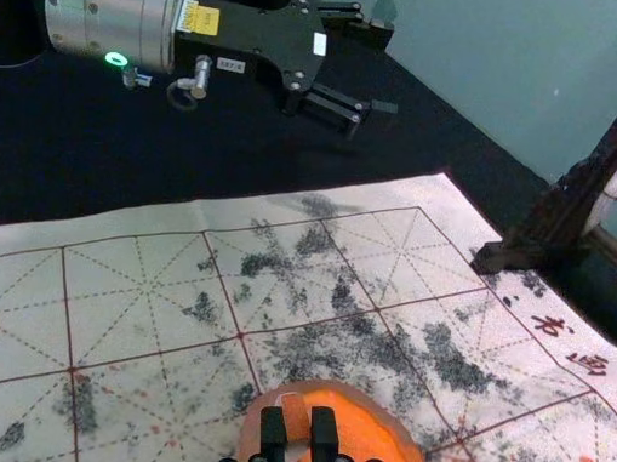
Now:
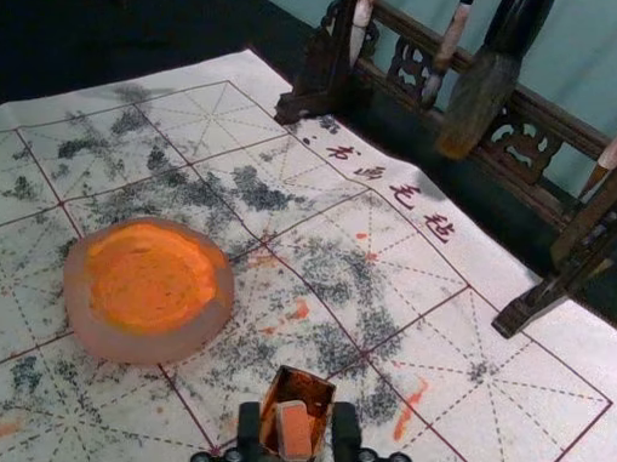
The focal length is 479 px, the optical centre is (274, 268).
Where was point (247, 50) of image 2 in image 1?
[442, 174]
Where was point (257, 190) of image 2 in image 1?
[452, 360]
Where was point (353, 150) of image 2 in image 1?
[564, 325]
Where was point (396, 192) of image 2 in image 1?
out of view
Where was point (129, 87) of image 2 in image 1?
[316, 199]
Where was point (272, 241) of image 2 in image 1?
[471, 440]
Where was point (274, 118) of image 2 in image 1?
[470, 264]
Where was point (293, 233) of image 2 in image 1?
[498, 435]
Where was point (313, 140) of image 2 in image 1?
[515, 301]
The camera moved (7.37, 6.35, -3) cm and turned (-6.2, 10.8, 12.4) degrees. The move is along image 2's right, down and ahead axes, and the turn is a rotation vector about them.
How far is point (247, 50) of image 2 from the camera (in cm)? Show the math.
Same point in image 1: (442, 174)
Lens distortion: small
With the camera's turn undone = (442, 174) rotated by (6.2, -10.8, -12.4) degrees = (321, 100)
Parallax in x = 321 - 247 = 74 px
Pixels from centre = 321 - 274 = 47 px
Depth = (focal length * move right - pixels from centre * move ahead) / parallax = (479 * 7.37 - 47 * (-3)) / 74 = (3530.23 - (-141)) / 74 = 3671.23 / 74 = 49.6 cm
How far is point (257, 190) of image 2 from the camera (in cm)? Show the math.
Same point in image 1: (452, 360)
Lens distortion: small
With the camera's turn undone = (452, 360) rotated by (6.2, -10.8, -12.4) degrees = (363, 276)
Parallax in x = 363 - 257 = 106 px
Pixels from centre = 363 - 274 = 89 px
Depth = (focal length * move right - pixels from centre * move ahead) / parallax = (479 * 7.37 - 89 * (-3)) / 106 = (3530.23 - (-267)) / 106 = 3797.23 / 106 = 35.8 cm
